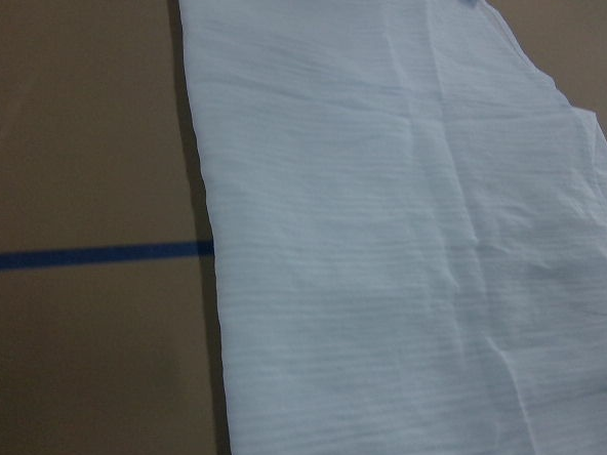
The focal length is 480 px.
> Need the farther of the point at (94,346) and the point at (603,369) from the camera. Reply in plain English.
Looking at the point at (94,346) and the point at (603,369), the one further back is the point at (603,369).
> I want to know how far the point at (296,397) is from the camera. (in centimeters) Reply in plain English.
In camera coordinates, the point at (296,397) has a depth of 26.5 centimeters.
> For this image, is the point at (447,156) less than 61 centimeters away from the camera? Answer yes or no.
Yes
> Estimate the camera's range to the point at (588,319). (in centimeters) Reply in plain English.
From the viewpoint of this photo, the point at (588,319) is 34.9 centimeters away.
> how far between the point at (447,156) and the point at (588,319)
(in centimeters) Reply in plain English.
The segment joining the point at (447,156) and the point at (588,319) has a length of 15.9 centimeters.
